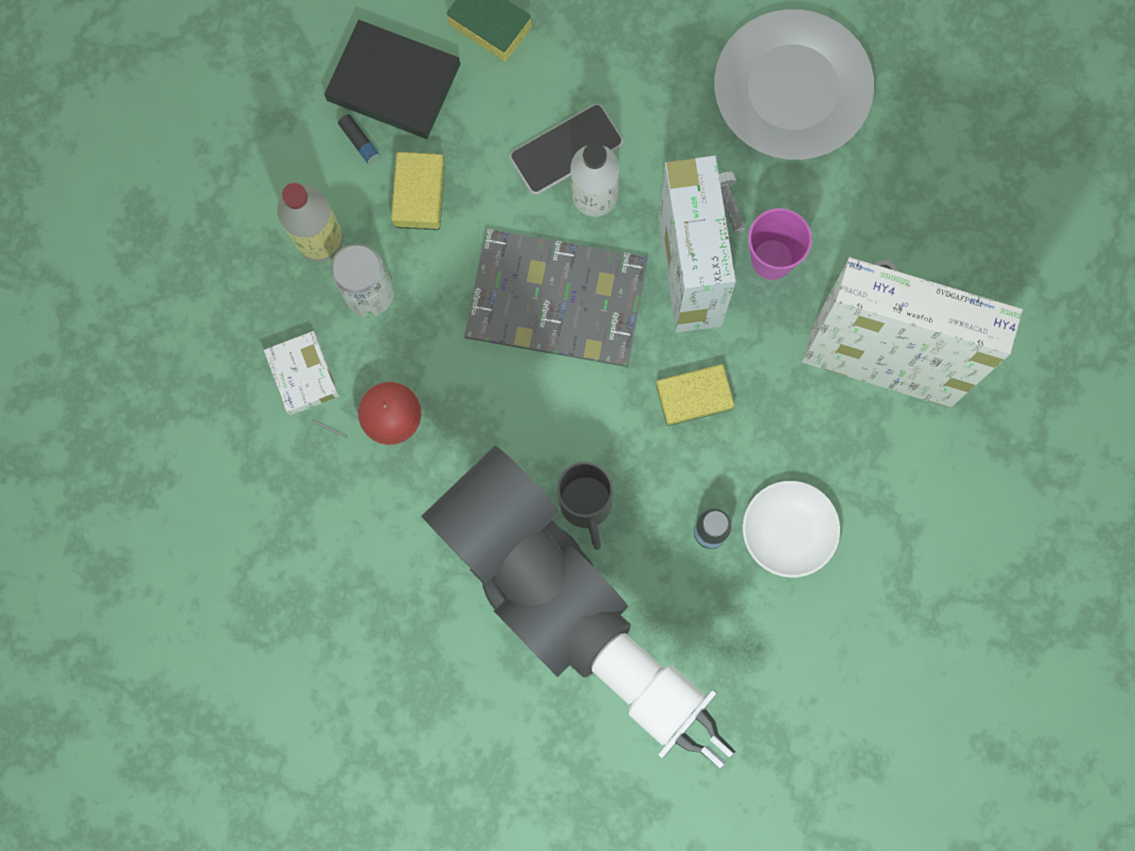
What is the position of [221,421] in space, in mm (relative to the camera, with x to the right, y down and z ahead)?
(-453, -6, 2113)

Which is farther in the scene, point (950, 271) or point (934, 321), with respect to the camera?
point (950, 271)

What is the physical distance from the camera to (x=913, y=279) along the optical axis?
1808 mm

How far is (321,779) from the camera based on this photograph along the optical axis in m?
2.03

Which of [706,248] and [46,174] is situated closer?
[706,248]

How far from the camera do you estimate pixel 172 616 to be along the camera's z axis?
6.782ft

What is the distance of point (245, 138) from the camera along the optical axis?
2.18m

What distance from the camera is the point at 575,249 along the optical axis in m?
2.14

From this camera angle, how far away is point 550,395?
83.11 inches

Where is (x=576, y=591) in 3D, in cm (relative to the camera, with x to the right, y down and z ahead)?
(1.0, 18.0, 174.8)

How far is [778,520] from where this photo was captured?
2071mm

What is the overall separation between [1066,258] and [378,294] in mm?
905

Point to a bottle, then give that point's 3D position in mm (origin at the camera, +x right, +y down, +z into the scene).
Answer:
(712, 529), at (178, 127, 1981)

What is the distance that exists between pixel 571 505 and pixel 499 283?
0.31m

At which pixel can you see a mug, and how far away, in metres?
(585,497), 2.081 metres

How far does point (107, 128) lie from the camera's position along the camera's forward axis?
2190 millimetres

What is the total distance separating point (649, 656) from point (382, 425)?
1.631ft

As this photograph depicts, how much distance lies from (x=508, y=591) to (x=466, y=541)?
94mm
